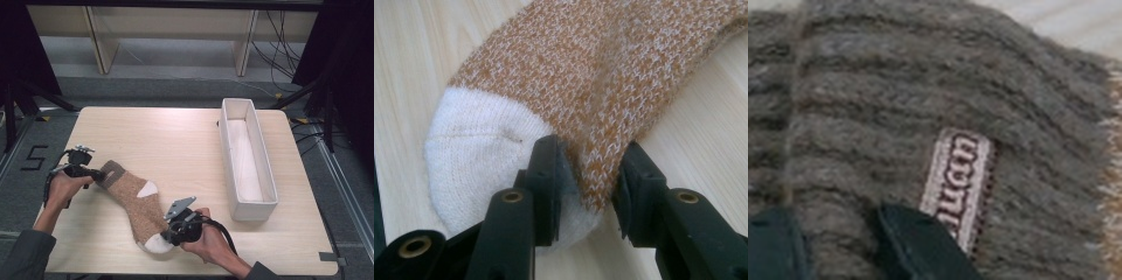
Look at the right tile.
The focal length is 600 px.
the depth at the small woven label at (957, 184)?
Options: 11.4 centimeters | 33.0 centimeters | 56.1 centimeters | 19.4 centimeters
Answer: 11.4 centimeters
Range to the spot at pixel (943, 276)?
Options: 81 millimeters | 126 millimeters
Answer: 81 millimeters
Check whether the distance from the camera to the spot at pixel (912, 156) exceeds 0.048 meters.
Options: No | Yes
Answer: Yes
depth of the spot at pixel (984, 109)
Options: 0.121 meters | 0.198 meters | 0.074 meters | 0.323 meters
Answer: 0.121 meters
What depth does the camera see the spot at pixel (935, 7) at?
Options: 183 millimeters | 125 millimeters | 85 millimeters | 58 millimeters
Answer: 125 millimeters
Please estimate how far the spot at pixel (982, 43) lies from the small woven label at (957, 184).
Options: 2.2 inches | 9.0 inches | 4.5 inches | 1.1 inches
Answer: 1.1 inches
